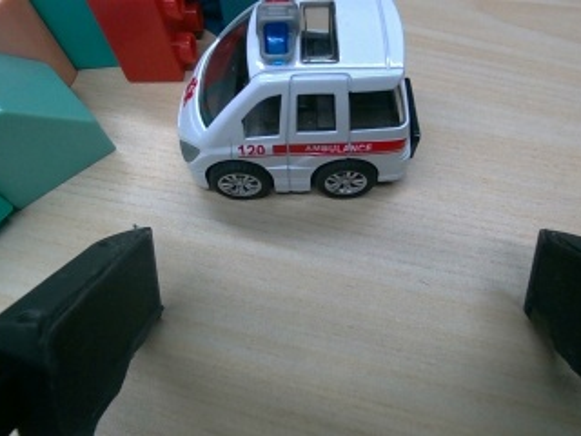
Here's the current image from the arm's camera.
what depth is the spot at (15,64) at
11.2 cm, roughly.

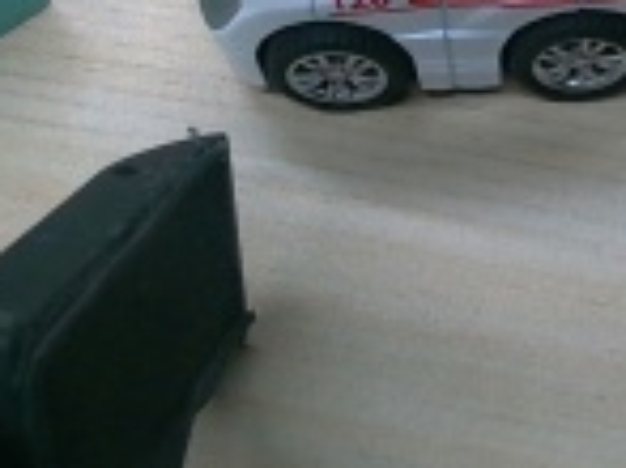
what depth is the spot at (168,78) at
12.3 cm, roughly.

